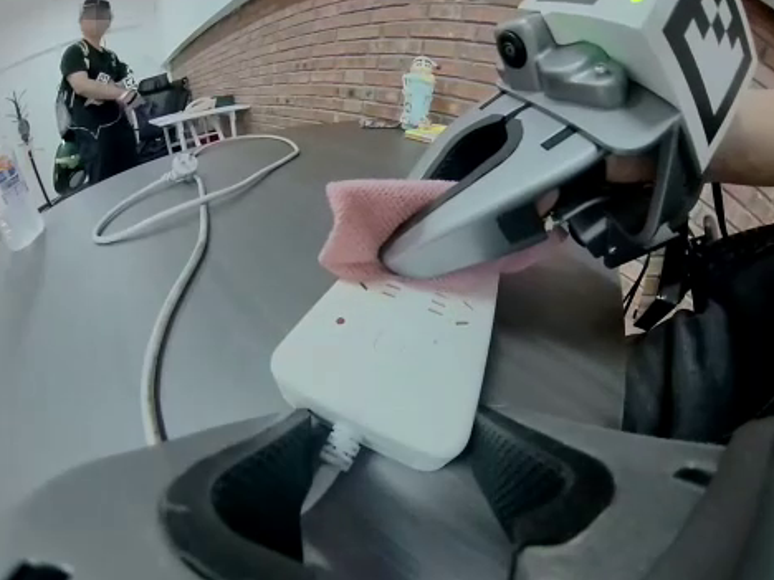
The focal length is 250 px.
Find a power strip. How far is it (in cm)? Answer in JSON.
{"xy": [386, 359], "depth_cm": 10.1}
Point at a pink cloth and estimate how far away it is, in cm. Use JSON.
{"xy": [367, 209], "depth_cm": 11.9}
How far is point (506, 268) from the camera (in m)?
0.148
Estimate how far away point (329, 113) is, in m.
0.999
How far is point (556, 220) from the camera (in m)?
0.108
